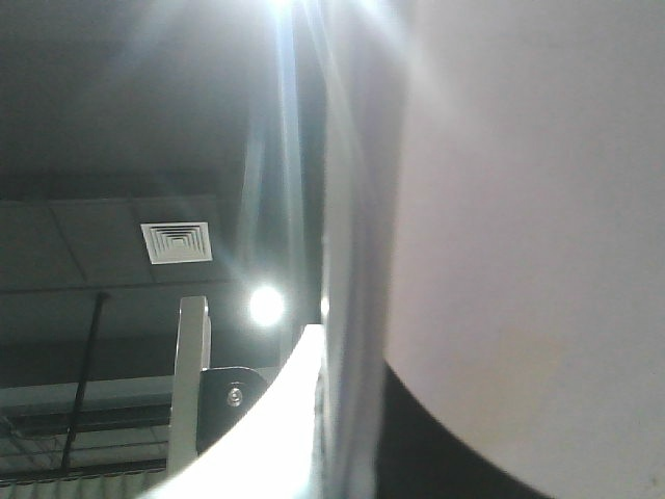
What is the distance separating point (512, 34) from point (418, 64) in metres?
0.015

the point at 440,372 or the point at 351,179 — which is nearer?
the point at 351,179

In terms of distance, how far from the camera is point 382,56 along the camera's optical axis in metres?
0.066

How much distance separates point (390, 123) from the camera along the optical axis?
0.089 meters

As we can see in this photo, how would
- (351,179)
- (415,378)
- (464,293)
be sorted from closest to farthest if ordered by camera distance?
(351,179) < (464,293) < (415,378)

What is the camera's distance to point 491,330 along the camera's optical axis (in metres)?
0.094

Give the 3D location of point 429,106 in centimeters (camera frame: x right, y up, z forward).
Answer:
(1.6, 2.1, 8.9)

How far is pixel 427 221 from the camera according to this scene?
93 millimetres

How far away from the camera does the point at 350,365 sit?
9.4cm

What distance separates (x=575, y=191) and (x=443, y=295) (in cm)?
2.9

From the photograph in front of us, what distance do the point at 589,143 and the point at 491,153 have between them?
16 mm

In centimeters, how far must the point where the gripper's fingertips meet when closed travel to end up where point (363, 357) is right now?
2.4

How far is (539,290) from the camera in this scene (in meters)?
0.091

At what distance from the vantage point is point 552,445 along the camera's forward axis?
0.101 metres

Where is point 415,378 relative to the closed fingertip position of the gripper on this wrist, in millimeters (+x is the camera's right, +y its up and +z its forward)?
(19, -5, 0)

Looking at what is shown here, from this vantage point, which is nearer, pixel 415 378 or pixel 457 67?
pixel 457 67

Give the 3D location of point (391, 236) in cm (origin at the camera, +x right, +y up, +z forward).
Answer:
(1.1, -0.1, 9.5)

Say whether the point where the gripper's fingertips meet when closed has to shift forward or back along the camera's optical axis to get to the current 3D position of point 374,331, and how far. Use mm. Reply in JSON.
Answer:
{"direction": "forward", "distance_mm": 105}

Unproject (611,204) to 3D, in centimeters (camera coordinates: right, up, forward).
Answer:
(4.5, 0.4, 8.5)

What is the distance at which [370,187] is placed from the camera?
0.278 feet

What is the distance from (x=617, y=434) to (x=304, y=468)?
0.071 m

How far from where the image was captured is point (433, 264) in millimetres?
94

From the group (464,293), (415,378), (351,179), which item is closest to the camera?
(351,179)

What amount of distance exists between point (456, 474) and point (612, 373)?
35mm

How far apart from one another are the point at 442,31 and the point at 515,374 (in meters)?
0.062

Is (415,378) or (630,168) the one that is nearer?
(630,168)
